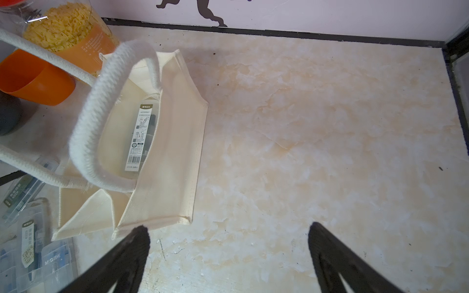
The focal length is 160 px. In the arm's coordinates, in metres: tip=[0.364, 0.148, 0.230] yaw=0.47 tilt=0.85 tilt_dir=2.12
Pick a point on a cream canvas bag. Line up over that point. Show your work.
Cream canvas bag: pixel (167, 158)
Going straight down, the gripper lands at: (240, 220)
Error right in the image ≈ -0.100 m
Error up in the image ≈ 0.079 m
Image right, in the arm's axes = (cos(yaw), sin(yaw)) = (cos(0.47), sin(0.47)) = (0.892, 0.453)
Image up, in the arm's axes = (-sin(yaw), cos(yaw)) = (-0.453, 0.892)
Move = error right × image right + error up × image up = -0.100 × (0.892, 0.453) + 0.079 × (-0.453, 0.892) = (-0.125, 0.025) m
Goal = tip + move = (0.364, 0.148) + (-0.125, 0.025) = (0.239, 0.173) m
Length of the move = √((-0.125)² + 0.025²) = 0.127 m
Lined up before moving (within 0.02 m)? 0.127 ≥ 0.02, so no
